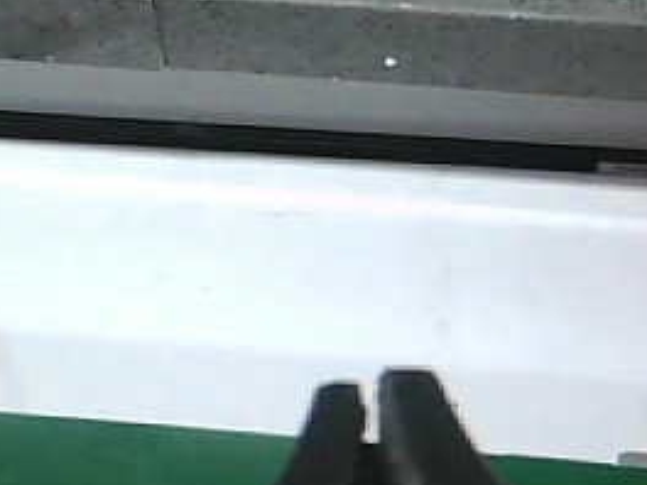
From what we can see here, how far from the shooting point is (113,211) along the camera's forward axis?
0.507 meters

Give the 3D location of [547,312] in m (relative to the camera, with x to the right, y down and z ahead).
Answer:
(0.086, 0.027, 0.460)

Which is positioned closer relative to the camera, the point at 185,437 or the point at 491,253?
the point at 185,437

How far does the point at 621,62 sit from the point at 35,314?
0.798 ft

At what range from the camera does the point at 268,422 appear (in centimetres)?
43.6

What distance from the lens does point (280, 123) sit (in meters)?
0.515

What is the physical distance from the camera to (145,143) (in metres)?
0.532

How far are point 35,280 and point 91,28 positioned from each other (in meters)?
0.102

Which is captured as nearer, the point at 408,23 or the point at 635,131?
the point at 408,23

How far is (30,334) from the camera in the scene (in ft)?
1.532

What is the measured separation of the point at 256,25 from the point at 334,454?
14.59 inches

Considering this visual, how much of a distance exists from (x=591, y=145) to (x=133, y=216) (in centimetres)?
19.5

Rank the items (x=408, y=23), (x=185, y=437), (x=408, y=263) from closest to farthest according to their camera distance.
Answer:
(x=185, y=437) → (x=408, y=23) → (x=408, y=263)

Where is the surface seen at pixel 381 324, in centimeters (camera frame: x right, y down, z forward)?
(2.2, 3.1, 46.1)

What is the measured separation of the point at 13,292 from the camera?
0.481 metres

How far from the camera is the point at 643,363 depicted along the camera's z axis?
0.442 meters

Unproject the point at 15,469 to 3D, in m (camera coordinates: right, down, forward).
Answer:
(-0.087, 0.063, 0.352)

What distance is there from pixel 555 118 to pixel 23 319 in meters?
0.225

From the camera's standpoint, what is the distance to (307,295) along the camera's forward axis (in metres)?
0.473

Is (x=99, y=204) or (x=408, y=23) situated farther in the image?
(x=99, y=204)

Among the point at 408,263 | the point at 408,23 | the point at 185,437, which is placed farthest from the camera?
the point at 408,263

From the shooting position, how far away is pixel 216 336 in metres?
0.462
